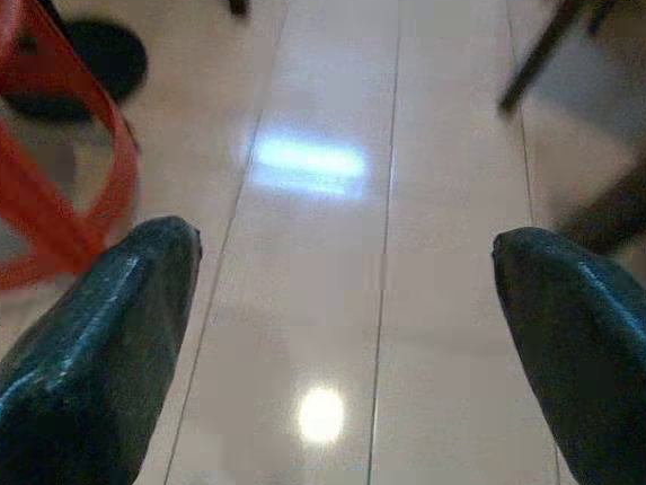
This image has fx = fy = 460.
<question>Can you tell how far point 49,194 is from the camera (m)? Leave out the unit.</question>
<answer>0.594</answer>
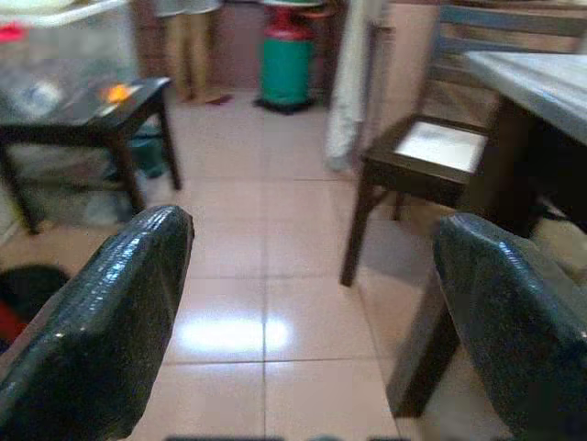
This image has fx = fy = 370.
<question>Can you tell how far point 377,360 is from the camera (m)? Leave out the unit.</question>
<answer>0.908</answer>
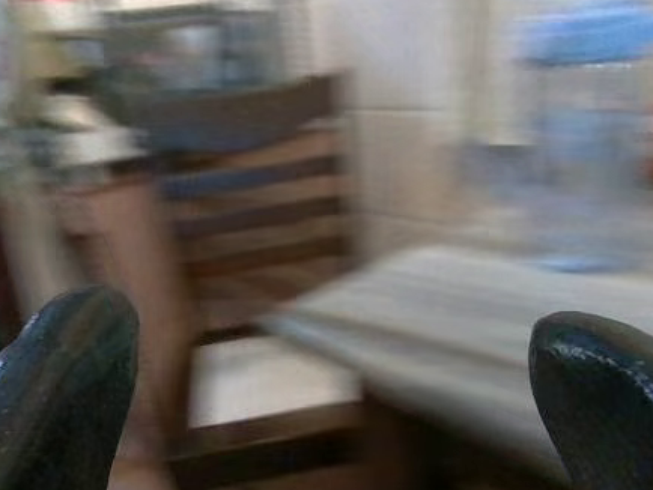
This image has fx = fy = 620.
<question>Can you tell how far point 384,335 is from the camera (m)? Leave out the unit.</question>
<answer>0.416</answer>
